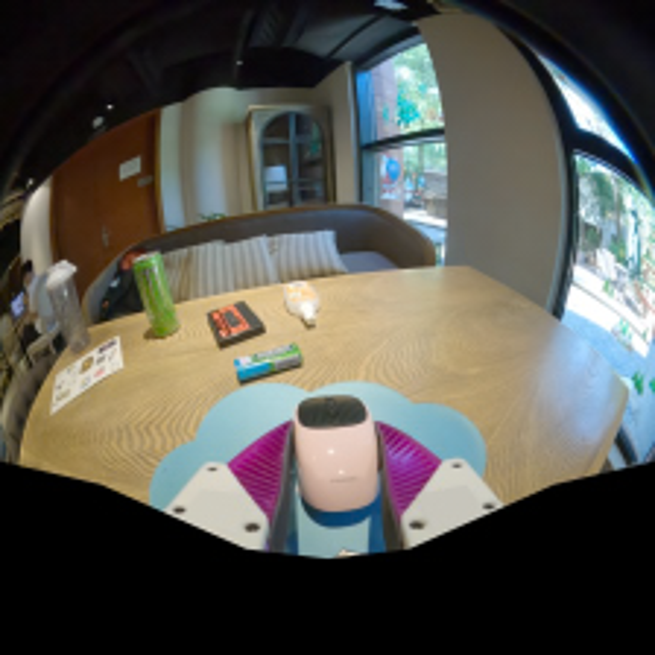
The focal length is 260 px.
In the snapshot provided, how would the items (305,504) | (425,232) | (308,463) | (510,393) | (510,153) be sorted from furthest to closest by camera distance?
1. (425,232)
2. (510,153)
3. (510,393)
4. (305,504)
5. (308,463)

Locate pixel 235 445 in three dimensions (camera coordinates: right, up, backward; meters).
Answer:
(-0.089, -0.114, -0.215)

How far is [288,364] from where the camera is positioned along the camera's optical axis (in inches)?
12.11

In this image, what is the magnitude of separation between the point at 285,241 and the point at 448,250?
2.886ft

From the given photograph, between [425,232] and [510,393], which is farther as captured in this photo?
[425,232]

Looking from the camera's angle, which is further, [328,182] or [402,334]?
[328,182]

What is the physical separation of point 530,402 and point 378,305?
307 mm

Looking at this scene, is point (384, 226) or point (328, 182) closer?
point (384, 226)

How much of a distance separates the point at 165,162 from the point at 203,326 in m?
2.863

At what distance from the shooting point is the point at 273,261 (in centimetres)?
118.5

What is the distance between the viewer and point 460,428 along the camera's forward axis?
21.4 cm

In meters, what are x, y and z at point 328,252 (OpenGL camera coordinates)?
(0.005, 0.357, -1.203)

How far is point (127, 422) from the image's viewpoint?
0.742ft

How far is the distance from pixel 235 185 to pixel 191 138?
33.45 inches

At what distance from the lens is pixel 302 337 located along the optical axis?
0.379m

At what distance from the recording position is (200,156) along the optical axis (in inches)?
79.96

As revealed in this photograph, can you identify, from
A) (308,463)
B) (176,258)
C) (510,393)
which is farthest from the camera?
(176,258)

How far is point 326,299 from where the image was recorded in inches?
19.31

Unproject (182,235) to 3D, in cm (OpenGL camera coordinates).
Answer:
(-87.1, 54.9, -128.4)

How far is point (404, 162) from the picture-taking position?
5.242 feet

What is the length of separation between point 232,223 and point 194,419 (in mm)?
1345

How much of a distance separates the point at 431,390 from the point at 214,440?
239mm

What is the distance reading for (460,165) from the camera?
36.91 inches
